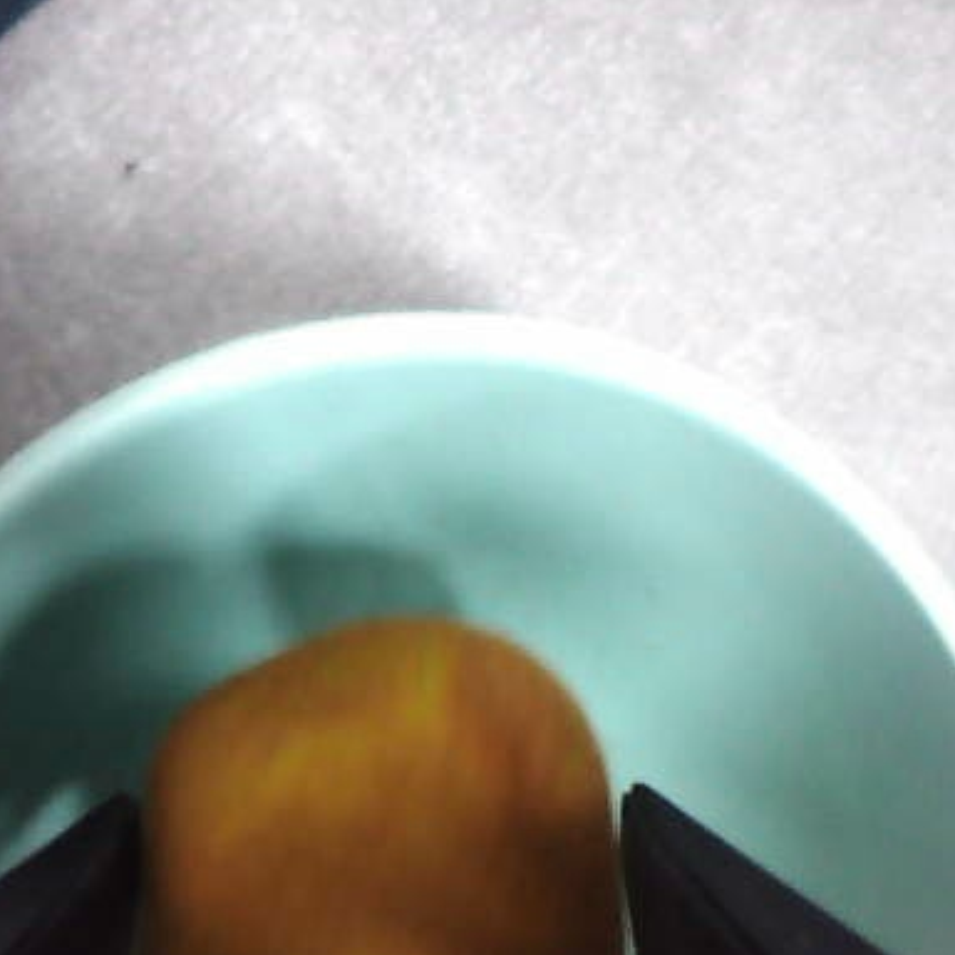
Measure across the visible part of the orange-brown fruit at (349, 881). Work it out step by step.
True size: about 4.6 cm
Edge pixels: (150, 881), (616, 881)
Size in pixels = 616 - 150 = 466 px
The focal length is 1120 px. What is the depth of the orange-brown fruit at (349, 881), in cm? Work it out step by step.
Depth = focal length * true size / size in pixels = 1120 * 4.6 / 466 = 11.1 cm
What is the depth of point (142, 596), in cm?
13.2
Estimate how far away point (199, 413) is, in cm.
10.8
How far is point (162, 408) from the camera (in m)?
0.105
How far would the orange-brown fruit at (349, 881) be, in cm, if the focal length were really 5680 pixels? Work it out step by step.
Depth = focal length * true size / size in pixels = 5680 * 4.6 / 466 = 56.1 cm
